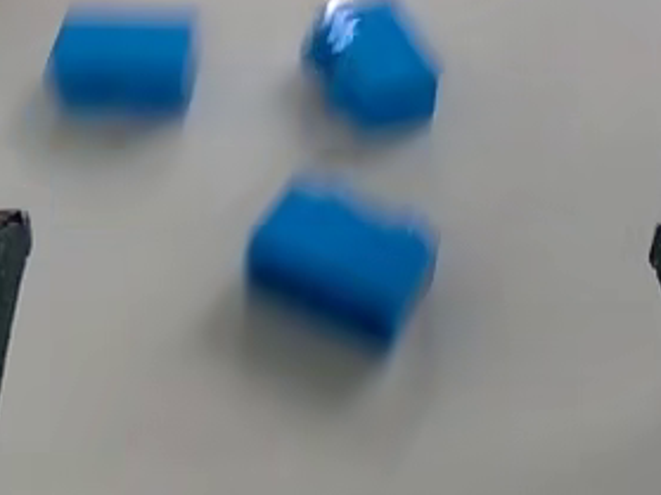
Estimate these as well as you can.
**Now find how far point <110, 178> is from point <394, 441>.
A. 0.19m B. 0.13m C. 0.08m**
C

**Depth ordering question: point <114, 29> in front of point <394, 441> relative to the camera?
A. Yes B. No**
B

**distance from camera to point <228, 275>?
A. 0.18m B. 0.27m C. 0.12m D. 0.08m**
A

